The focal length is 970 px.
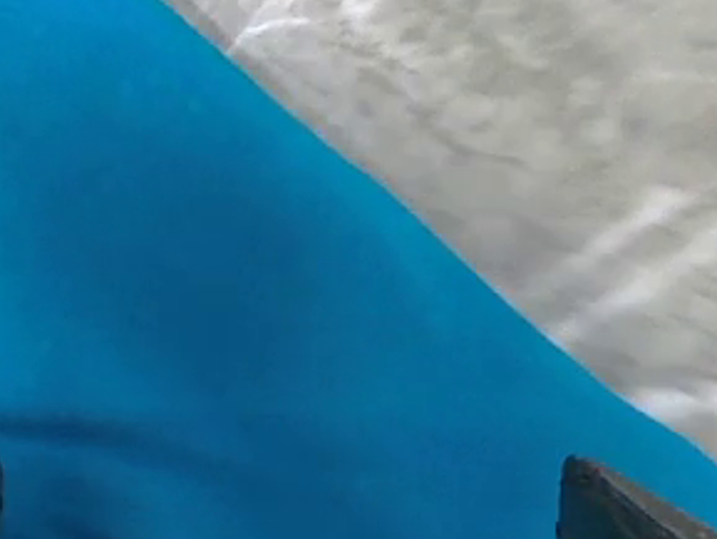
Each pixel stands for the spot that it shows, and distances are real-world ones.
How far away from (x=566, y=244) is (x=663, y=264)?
21mm

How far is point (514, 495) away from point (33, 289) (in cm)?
10.4

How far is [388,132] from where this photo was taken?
175 mm

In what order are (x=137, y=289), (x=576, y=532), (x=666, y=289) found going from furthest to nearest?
(x=666, y=289) → (x=137, y=289) → (x=576, y=532)

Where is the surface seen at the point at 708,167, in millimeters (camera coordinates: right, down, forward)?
(67, -19, 191)

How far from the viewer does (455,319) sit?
0.187m

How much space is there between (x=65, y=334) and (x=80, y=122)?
1.47 inches

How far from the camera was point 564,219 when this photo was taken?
18.7 cm

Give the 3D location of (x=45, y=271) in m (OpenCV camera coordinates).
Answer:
(-0.054, 0.001, 0.166)

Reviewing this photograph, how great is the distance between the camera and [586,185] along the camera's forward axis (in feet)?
0.610

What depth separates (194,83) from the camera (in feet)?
0.528

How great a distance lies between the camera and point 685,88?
0.185m

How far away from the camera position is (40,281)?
16.7 cm

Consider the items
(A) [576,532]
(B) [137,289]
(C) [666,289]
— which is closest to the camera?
(A) [576,532]

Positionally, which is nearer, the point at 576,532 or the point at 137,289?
the point at 576,532

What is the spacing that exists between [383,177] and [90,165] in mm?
51

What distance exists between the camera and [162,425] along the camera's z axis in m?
0.179

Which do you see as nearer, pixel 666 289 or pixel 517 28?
pixel 517 28

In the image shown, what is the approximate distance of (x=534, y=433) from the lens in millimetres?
197

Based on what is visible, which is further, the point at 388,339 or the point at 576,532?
the point at 388,339

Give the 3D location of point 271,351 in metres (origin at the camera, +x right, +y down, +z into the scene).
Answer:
(-0.016, 0.015, 0.180)

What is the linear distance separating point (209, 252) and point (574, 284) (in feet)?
0.233

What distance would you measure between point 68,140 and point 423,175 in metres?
0.062
